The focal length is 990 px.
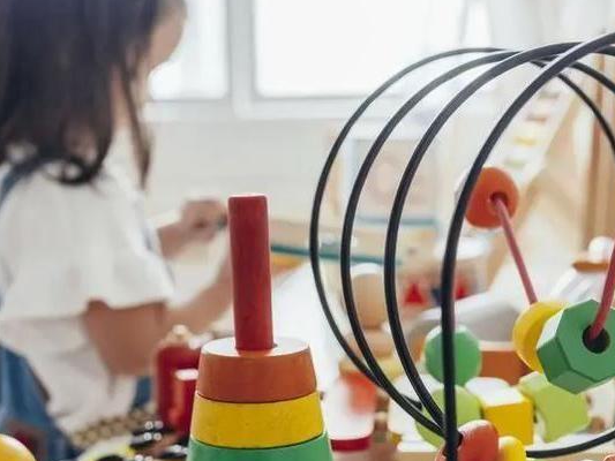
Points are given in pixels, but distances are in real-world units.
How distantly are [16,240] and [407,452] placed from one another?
65cm

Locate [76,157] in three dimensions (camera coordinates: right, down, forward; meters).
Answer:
(-0.24, -0.08, 1.06)

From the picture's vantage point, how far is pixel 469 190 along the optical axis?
25 centimetres

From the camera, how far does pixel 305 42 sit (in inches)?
79.2

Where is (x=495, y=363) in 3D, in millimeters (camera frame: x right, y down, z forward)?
(113, 80, 590)

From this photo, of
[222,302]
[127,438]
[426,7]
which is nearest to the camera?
[127,438]

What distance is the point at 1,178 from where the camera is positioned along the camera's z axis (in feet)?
3.50

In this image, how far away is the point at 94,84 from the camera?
1060 mm

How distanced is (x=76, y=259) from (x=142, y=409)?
0.17 m

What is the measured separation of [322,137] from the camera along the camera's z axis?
74.2 inches

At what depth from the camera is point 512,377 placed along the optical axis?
0.59m

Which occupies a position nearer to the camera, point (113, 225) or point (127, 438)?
point (127, 438)

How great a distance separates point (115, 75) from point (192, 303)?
27 centimetres

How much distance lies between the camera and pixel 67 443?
1071 millimetres

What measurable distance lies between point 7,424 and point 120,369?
16cm

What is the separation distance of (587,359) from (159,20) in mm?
872

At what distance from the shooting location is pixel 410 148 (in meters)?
1.00

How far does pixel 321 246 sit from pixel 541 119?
300 mm

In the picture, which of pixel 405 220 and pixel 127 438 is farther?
pixel 405 220

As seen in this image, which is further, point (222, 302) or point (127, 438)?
point (222, 302)

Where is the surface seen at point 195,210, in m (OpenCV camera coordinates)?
(-0.13, -0.02, 1.20)

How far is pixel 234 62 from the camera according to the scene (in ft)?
6.55

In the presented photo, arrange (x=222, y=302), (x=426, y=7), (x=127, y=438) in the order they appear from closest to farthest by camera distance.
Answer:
(x=127, y=438) → (x=222, y=302) → (x=426, y=7)
